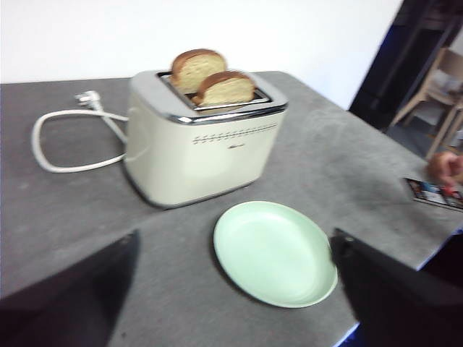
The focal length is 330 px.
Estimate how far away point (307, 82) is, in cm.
142.5
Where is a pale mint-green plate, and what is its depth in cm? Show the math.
Location: (272, 249)
Edges: (216, 224), (335, 283)
Size in the image = √((335 − 216)² + (283 − 224)²) = 133 px
Physical size ≈ 20.3 cm
Distance from the camera = focal length × physical size ÷ size in the image = 330 × 20.3 ÷ 133 = 50.4 cm
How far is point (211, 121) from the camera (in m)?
0.46
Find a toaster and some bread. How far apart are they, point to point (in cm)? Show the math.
Toaster: pixel (192, 153), depth ≈ 47.2 cm
Bread: pixel (197, 64), depth ≈ 51.6 cm
Offset in the image plane ≈ 14.2 cm
Depth offset = 51.6 − 47.2 = 4.4 cm
Distance = √(offset in the image plane² + depth offset²) = √(14.2² + 4.4²) = 14.9 cm
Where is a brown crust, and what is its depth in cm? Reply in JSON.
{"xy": [222, 76], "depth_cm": 45.9}
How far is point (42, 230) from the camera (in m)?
0.46
